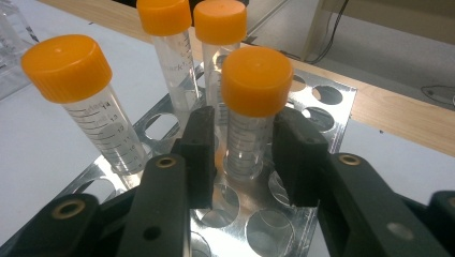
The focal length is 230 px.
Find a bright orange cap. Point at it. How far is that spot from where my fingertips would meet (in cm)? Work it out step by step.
Where the fingertips would meet: at (245, 142), depth ≈ 11.2 cm
Bright orange cap: at (65, 65), depth ≈ 6.2 cm
Ahead = object depth − fingertip depth = 6.2 − 11.2 = -5.0 cm
Right of the fingertips ≈ -5.2 cm
Down from the fingertips ≈ -2.3 cm
Distance = √(ahead² + right² + down²) = √((-5.0)² + (-5.2)² + (-2.3)²) = 7.6 cm
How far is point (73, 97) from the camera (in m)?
0.07
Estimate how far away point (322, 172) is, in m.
0.08
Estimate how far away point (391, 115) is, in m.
0.27
